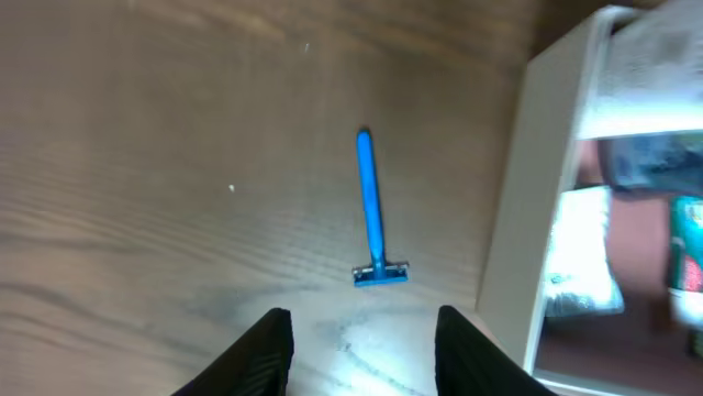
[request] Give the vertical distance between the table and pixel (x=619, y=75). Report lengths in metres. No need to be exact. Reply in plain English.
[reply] It's 0.10 m up.
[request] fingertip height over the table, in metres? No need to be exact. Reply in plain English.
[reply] The drop is 0.18 m.
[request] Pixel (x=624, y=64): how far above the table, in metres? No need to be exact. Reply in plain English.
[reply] Its height is 0.10 m.
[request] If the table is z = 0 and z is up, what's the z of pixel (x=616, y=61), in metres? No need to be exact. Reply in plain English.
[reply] Its height is 0.09 m.
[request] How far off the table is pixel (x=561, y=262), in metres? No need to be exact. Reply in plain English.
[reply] It's 0.03 m up.
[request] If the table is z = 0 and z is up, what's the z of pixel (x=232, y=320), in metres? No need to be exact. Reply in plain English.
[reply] It's 0.00 m up.
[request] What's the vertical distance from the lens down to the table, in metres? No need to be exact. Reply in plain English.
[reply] The camera is at 0.27 m.
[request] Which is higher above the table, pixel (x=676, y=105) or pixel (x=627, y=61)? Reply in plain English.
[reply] Pixel (x=676, y=105) is higher.
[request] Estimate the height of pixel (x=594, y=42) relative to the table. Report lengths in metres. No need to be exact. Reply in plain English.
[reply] It's 0.08 m up.
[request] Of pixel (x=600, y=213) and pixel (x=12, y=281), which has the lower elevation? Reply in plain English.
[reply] Pixel (x=12, y=281) is lower.
